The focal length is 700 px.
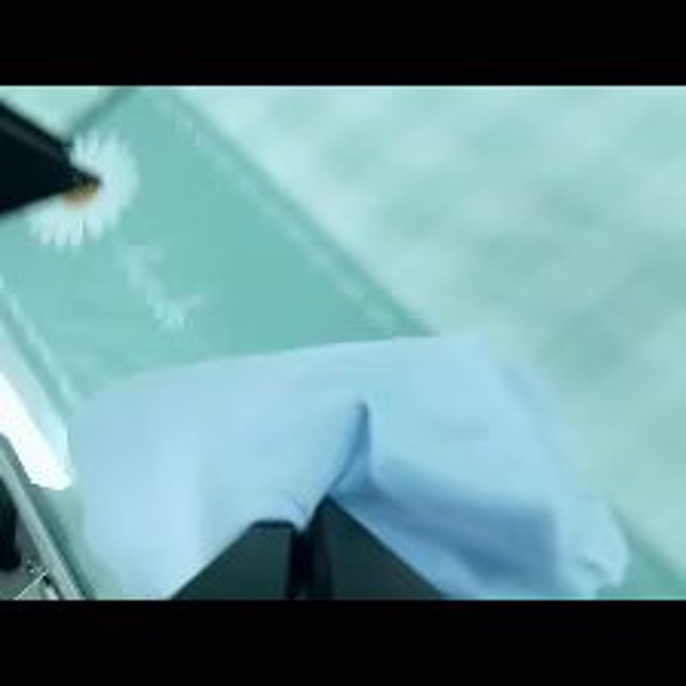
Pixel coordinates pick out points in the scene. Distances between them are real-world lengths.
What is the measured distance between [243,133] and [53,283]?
0.21 m

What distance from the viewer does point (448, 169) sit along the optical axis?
0.52 m

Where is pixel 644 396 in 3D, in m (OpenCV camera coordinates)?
(0.203, 0.009, 0.412)

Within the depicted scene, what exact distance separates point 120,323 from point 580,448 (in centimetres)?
36.8

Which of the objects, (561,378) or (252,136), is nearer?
(561,378)

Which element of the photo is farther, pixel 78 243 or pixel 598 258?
pixel 78 243

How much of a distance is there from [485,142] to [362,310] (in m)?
0.15

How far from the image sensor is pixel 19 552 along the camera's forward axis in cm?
56.2

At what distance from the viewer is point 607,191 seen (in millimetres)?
462

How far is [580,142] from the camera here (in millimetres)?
485

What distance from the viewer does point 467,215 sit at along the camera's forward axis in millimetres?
496

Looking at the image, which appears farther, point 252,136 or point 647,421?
point 252,136

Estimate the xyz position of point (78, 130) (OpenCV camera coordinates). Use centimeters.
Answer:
(-21.5, -24.6, 68.9)

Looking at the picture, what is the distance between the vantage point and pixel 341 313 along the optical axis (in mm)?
511

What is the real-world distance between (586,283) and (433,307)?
9.8 cm

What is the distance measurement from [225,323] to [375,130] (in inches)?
7.59

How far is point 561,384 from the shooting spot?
1.425 ft

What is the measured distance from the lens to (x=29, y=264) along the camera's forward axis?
65.0 centimetres

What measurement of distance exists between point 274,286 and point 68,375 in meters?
0.20

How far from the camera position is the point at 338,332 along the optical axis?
50.7cm

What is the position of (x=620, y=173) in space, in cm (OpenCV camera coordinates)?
(21.2, -13.7, 46.4)
